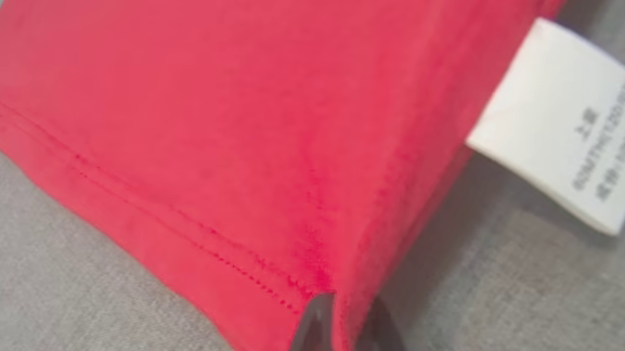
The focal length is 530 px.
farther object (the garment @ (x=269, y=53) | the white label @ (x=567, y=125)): The garment
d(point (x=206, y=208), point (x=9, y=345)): 9 centimetres
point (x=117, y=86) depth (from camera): 20 centimetres
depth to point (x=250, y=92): 16 centimetres
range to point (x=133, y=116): 19 centimetres
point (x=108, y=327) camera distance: 15 centimetres
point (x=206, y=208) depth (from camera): 15 centimetres
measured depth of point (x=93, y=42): 23 centimetres
